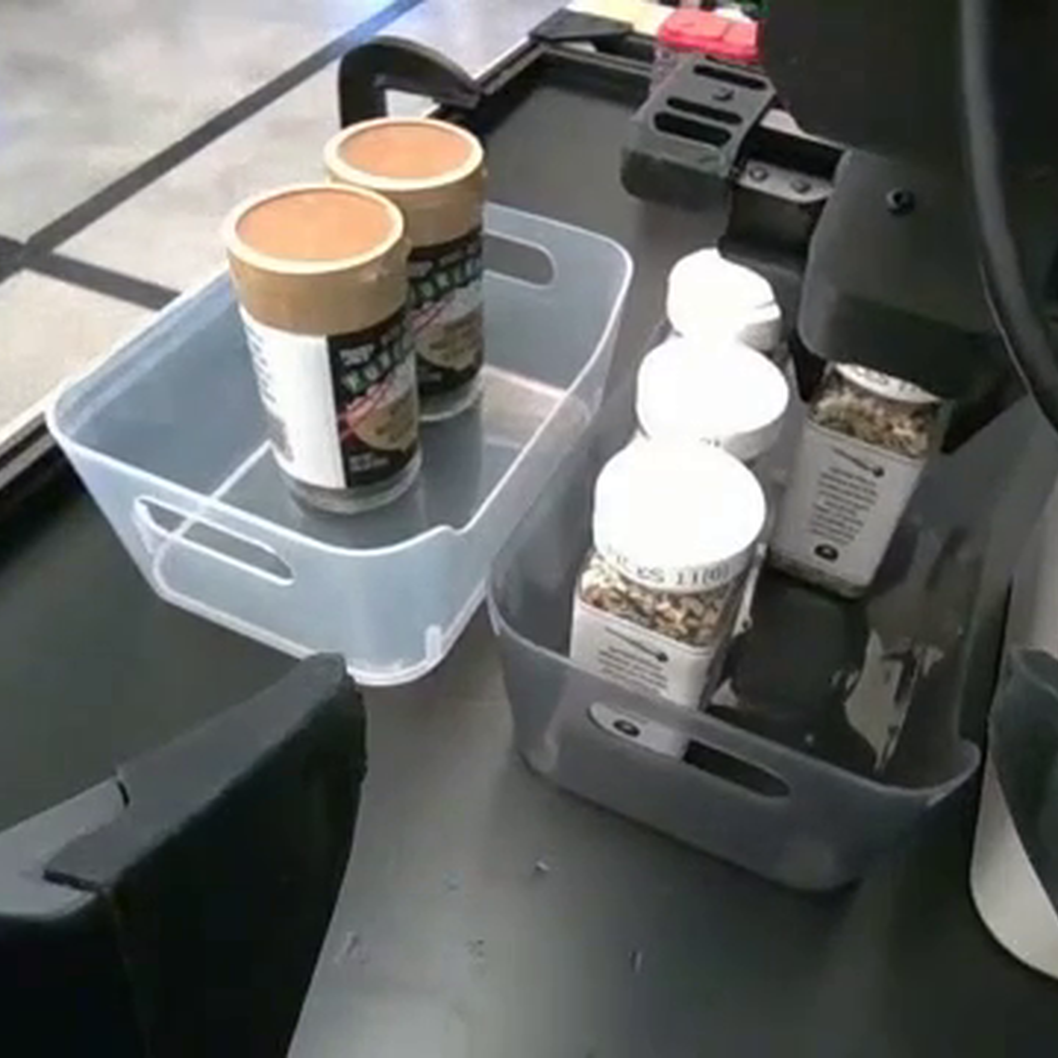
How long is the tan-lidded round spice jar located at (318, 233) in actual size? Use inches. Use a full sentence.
A ruler laid along the tan-lidded round spice jar located at (318, 233) would read about 4.7 in.
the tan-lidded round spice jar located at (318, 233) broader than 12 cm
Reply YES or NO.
NO
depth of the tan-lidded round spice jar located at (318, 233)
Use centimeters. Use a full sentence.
The distance between the lens and the tan-lidded round spice jar located at (318, 233) is 32.0 cm.
